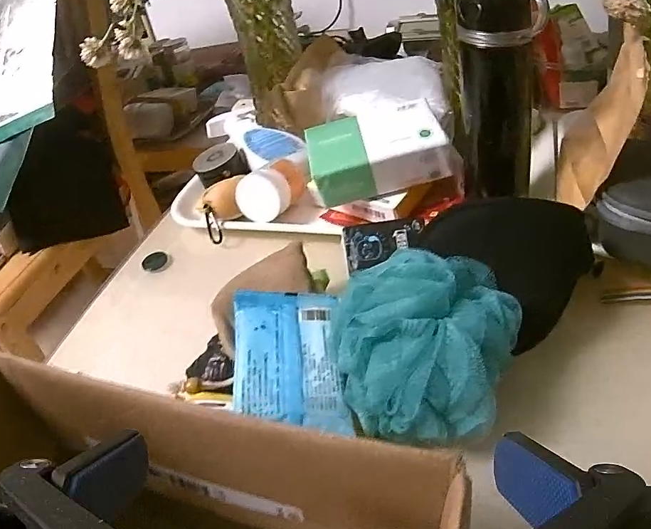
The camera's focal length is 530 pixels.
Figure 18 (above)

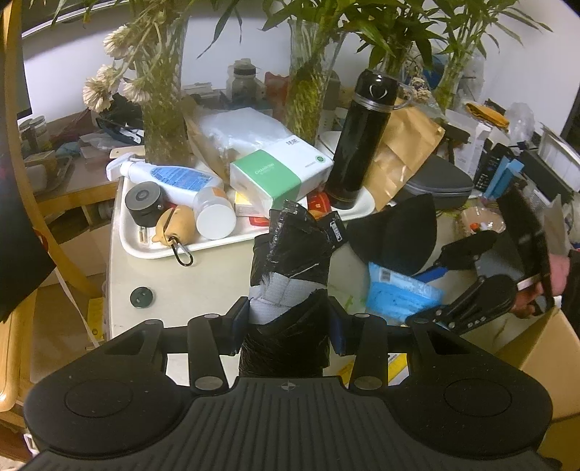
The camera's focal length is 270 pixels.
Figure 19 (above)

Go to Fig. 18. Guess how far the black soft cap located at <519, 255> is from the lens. 35.0 cm.
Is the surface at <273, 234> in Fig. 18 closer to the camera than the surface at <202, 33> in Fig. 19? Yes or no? Yes.
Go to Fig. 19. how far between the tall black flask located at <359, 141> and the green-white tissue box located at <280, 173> 13.4 cm.
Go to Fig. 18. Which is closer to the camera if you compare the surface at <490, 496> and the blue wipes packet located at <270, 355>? The surface at <490, 496>.
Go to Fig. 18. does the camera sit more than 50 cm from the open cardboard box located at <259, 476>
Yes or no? No.
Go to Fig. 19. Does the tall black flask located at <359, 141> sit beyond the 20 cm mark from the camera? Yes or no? Yes.
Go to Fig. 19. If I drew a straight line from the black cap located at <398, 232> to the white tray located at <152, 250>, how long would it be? 32.8 cm.
